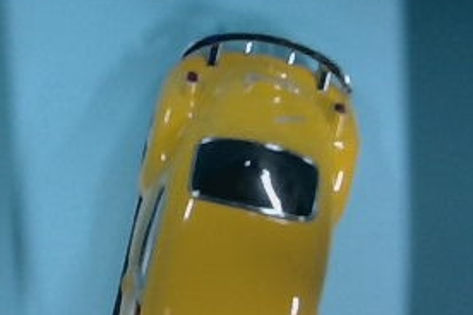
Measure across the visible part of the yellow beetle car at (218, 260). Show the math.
Real span ~ 4.3 cm
Edge pixels: (130, 242), (321, 283)
Span in pixels = sqrt((321 - 130)**2 + (283 - 242)**2) = 195 px
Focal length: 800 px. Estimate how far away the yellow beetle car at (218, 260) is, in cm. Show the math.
Depth = focal length * real span / span in pixels = 800 * 4.3 / 195 = 17.6 cm
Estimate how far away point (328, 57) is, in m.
0.198
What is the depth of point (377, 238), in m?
0.205
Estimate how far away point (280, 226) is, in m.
0.163
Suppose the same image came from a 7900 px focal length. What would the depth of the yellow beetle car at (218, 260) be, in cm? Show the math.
Depth = focal length * real span / span in pixels = 7900 * 4.3 / 195 = 174.2 cm
